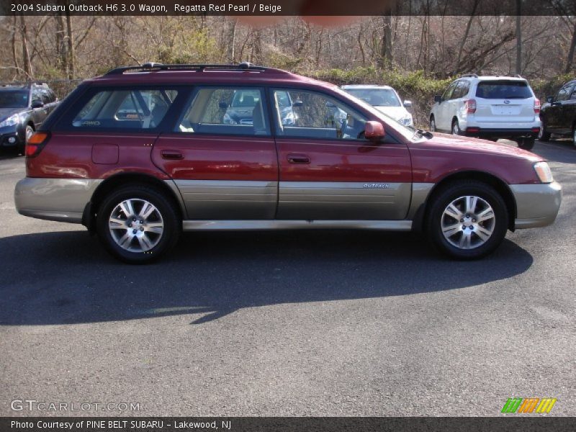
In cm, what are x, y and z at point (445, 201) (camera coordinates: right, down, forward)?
(147, -13, 600)

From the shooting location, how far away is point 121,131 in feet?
19.7

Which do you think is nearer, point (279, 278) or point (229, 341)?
point (229, 341)

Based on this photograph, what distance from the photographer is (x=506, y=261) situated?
6137 mm

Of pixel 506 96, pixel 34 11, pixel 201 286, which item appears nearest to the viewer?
pixel 201 286

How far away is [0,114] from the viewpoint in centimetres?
1455

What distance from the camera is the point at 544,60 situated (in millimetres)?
35812

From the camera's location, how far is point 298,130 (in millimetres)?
6047

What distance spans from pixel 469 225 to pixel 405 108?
10.2m

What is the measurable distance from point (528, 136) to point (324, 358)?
39.8 ft

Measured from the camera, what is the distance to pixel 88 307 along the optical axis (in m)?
4.96

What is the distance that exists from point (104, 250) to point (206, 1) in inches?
877

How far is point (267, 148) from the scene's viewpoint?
594cm

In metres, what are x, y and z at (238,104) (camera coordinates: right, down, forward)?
(-0.47, -1.06, 6.07)

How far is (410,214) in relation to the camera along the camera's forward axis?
19.9ft

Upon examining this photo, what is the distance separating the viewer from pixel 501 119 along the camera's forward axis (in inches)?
571

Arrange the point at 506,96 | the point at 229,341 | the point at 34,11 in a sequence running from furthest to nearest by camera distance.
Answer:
1. the point at 34,11
2. the point at 506,96
3. the point at 229,341

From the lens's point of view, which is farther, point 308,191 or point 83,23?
point 83,23

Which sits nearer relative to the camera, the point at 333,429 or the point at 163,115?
the point at 333,429

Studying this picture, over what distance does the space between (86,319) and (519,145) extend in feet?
43.0

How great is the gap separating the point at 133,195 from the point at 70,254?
43.0 inches

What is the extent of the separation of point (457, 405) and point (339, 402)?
0.63 m

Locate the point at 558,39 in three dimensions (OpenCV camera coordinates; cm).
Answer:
(1472, -962, 3503)
